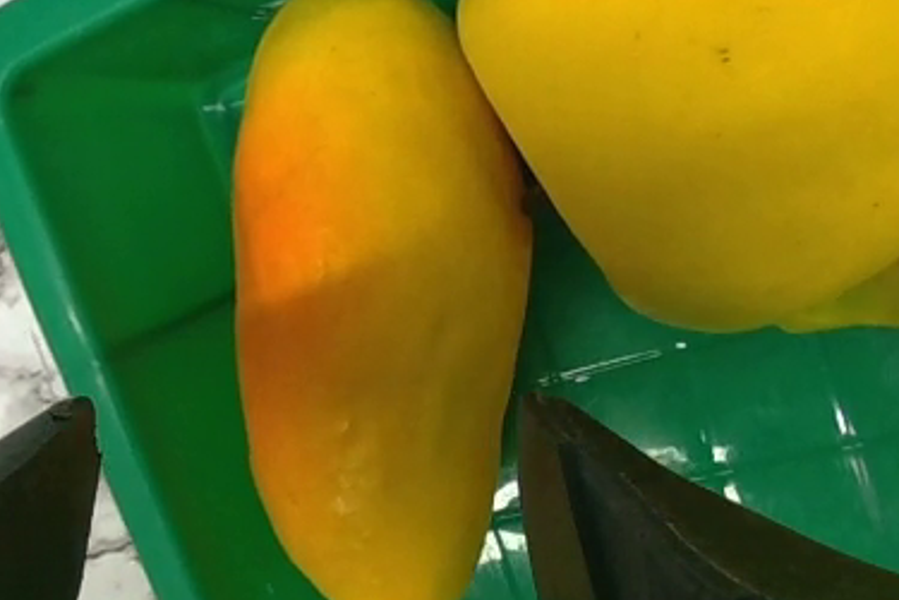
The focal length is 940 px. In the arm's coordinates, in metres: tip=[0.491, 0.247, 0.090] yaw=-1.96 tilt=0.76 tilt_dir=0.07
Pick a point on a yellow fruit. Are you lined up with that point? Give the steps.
Yellow fruit: pixel (763, 8)
Going straight down, the gripper lands at: (335, 407)
Offset right in the picture ≈ 0.062 m
Offset up in the picture ≈ 0.059 m
Picture right, in the arm's axes = (cos(yaw), sin(yaw)) = (cos(-1.96), sin(-1.96)) = (-0.379, -0.925)
Picture up, in the arm's axes = (-sin(yaw), cos(yaw)) = (0.925, -0.379)
Move = offset right × picture right + offset up × picture up = 0.062 × (-0.379, -0.925) + 0.059 × (0.925, -0.379) = (0.031, -0.080) m
Target = tip + move = (0.491, 0.247) + (0.031, -0.080) = (0.522, 0.167) m
Length of the move = √(0.031² + (-0.080)²) = 0.086 m
Lined up (within 0.02 m)? 0.086 ≥ 0.02, so no
